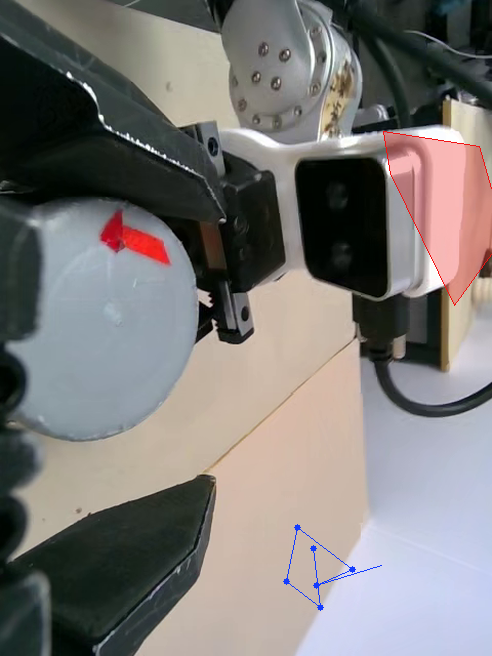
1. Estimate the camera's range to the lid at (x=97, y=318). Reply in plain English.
The camera's distance to the lid at (x=97, y=318) comes out to 7.8 cm.
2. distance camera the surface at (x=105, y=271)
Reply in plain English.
The surface at (x=105, y=271) appears at a camera distance of 7.8 cm.
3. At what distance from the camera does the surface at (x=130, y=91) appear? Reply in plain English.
Measured from the camera, the surface at (x=130, y=91) is 6.1 cm away.
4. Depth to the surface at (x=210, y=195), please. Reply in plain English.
In this image, the depth of the surface at (x=210, y=195) is roughly 8.1 cm.
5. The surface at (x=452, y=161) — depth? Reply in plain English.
The camera sees the surface at (x=452, y=161) at a depth of 10.9 cm.
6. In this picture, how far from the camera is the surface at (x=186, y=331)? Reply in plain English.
The photo places the surface at (x=186, y=331) at a depth of 9.6 cm.
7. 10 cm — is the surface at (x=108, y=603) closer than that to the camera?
yes
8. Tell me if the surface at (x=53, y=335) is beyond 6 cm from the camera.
yes
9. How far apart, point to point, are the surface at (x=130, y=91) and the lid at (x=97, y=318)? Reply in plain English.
A straight line from the surface at (x=130, y=91) to the lid at (x=97, y=318) would be 4.0 cm long.
